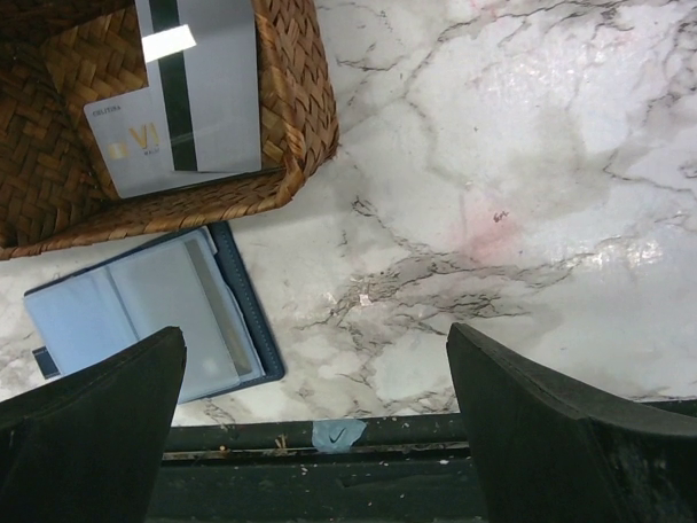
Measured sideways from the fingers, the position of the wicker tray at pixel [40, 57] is 5.9 in left.
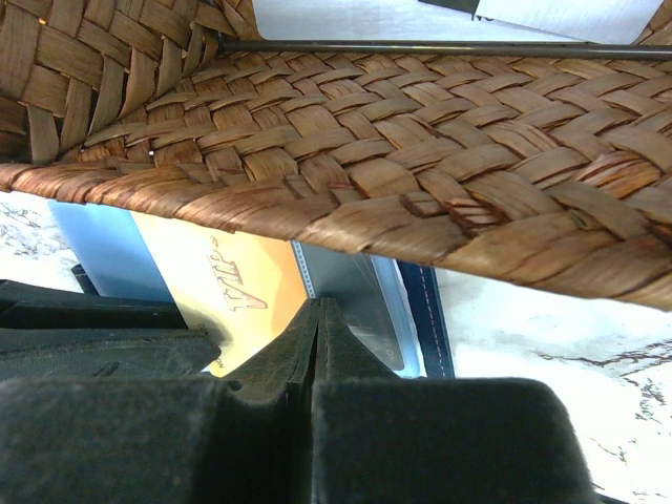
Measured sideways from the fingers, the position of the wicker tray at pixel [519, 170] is 1.2 in right.
